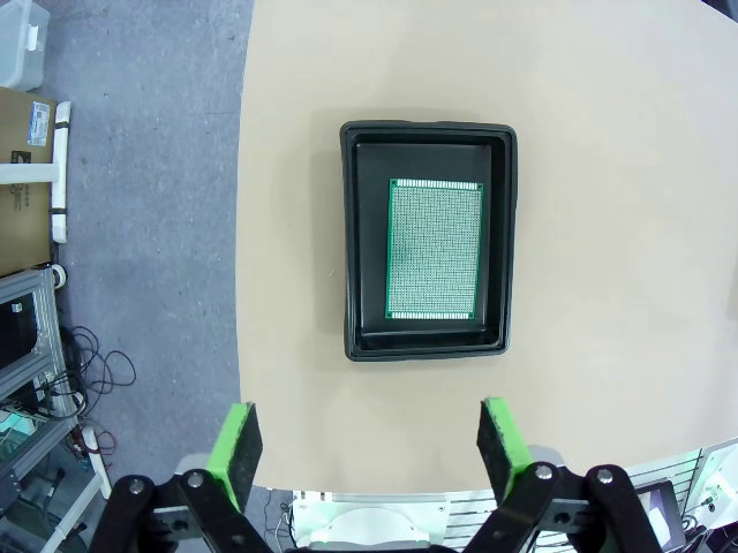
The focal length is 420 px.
In camera coordinates, the tabletop near column 623, row 173 has a depth of 13.4 in.
Seen from the camera, point column 488, row 355 lies at a depth of 13.5 in.
Given point column 544, row 241 and point column 96, row 442, the farther one from the lens is point column 96, row 442.
